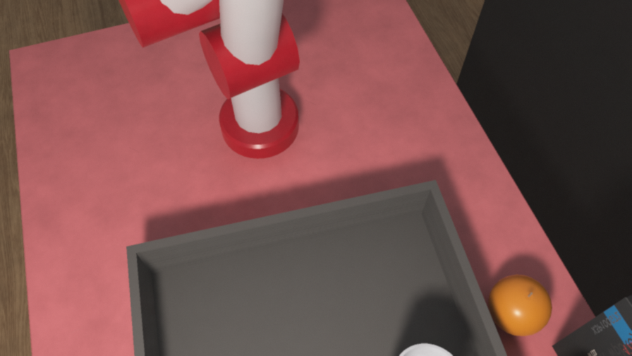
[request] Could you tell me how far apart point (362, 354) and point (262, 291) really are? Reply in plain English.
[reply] About 15.2 centimeters, straight-line.
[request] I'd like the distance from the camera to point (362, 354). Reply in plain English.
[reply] Roughly 68.0 centimeters from the viewpoint.
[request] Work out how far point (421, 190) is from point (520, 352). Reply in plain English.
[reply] approx 23.5 centimeters
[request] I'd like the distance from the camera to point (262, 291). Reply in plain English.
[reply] Looks like 72.1 centimeters.
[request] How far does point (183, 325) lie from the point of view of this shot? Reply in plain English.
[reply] Somewhere near 69.8 centimeters.
